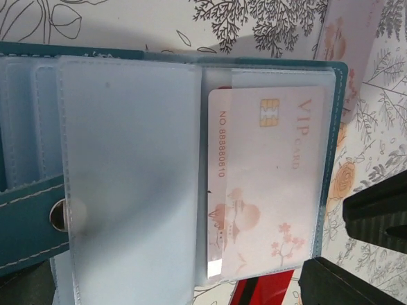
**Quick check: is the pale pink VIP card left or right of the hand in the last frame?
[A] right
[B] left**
[A]

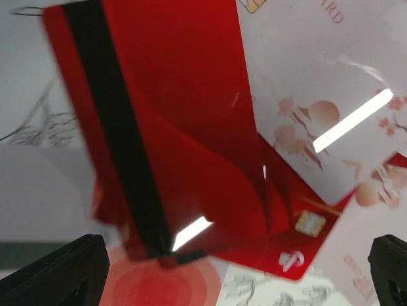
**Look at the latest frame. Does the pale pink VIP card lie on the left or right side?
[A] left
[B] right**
[B]

